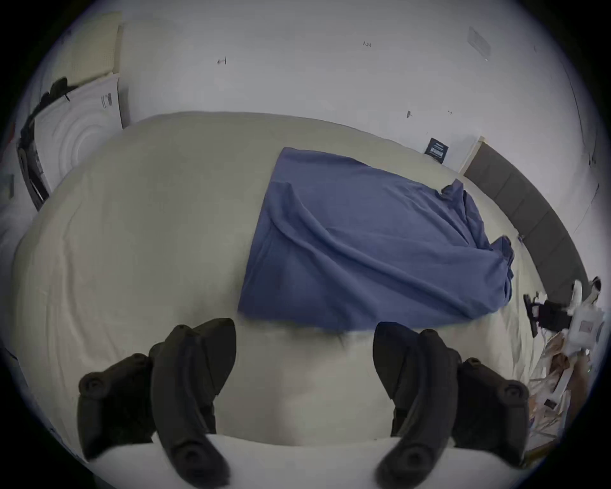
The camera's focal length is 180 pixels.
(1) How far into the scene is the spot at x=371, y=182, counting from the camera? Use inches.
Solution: The depth is 12.4 inches.
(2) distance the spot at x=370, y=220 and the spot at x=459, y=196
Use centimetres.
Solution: About 34.3 centimetres, straight-line.
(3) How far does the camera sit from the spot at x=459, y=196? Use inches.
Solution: The spot at x=459, y=196 sits about 13.8 inches away.
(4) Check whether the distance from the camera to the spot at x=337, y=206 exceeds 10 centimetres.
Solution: yes
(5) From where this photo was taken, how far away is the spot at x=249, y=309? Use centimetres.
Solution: 14.5 centimetres from the camera.
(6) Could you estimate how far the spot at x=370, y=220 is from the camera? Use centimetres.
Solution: 24.7 centimetres.
